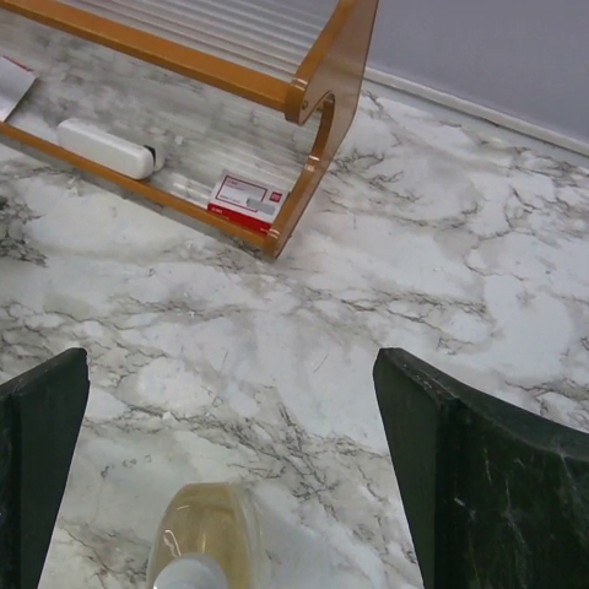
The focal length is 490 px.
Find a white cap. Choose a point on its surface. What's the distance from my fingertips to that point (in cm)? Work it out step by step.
Where the fingertips would meet: pixel (231, 356), depth ≈ 14.9 cm
White cap: pixel (193, 571), depth ≈ 20.2 cm
Ahead = object depth − fingertip depth = 20.2 − 14.9 = 5.3 cm
Right of the fingertips ≈ -1.9 cm
Down from the fingertips ≈ 9.7 cm
Distance = √(ahead² + right² + down²) = √(5.3² + (-1.9)² + 9.7²) = 11.2 cm
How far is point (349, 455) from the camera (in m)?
0.39
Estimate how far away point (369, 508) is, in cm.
37.1
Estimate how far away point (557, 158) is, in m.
0.48
